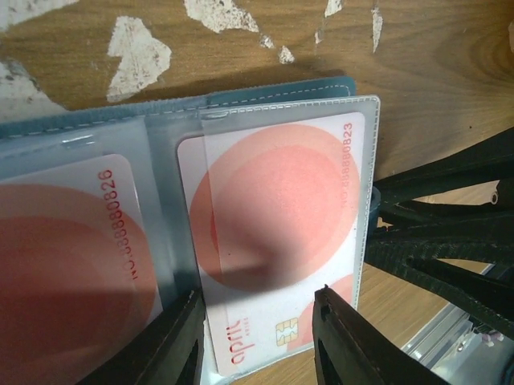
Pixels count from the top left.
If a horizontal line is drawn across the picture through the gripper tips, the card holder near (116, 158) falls above it.
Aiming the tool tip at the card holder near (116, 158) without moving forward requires 1.2 inches left and 2.0 inches up.
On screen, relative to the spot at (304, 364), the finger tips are higher.
